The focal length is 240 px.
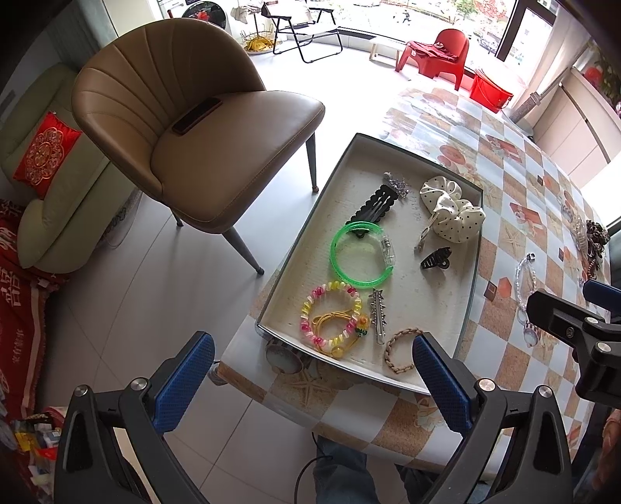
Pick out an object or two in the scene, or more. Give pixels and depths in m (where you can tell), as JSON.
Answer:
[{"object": "tray", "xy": [446, 310], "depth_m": 0.259}, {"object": "windows", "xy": [408, 11]}]

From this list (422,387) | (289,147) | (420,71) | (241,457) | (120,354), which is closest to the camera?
(422,387)

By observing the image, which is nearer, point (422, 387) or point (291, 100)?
point (422, 387)

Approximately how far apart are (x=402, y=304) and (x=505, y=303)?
17.5 centimetres

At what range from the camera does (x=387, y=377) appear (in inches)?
9.39

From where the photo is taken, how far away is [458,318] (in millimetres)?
241

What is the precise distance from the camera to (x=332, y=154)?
1055 mm

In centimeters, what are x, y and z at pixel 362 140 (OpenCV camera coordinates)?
(7.2, -18.2, 31.1)

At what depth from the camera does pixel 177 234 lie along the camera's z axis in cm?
94.4

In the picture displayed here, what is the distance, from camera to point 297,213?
0.950 m

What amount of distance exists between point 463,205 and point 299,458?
91.4 centimetres

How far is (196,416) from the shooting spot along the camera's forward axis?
712mm

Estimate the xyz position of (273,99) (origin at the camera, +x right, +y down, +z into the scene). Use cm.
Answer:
(-11.5, -47.9, 56.5)

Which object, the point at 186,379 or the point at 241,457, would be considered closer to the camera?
the point at 186,379

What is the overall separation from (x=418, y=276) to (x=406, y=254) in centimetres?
3.1

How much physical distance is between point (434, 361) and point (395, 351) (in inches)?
7.01

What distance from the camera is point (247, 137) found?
514mm

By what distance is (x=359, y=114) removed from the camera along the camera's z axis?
3.772 ft
